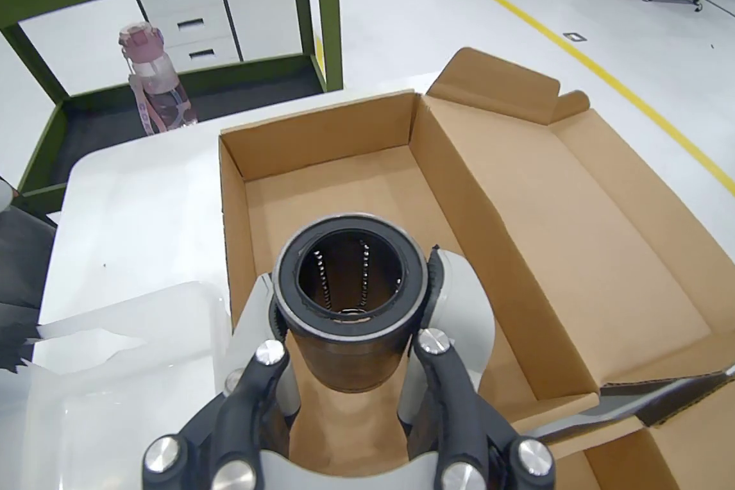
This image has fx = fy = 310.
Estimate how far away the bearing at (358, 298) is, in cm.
10.7
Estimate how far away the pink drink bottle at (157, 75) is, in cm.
63.3
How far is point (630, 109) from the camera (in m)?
1.371
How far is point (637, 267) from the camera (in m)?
0.269
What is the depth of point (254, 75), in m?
0.774
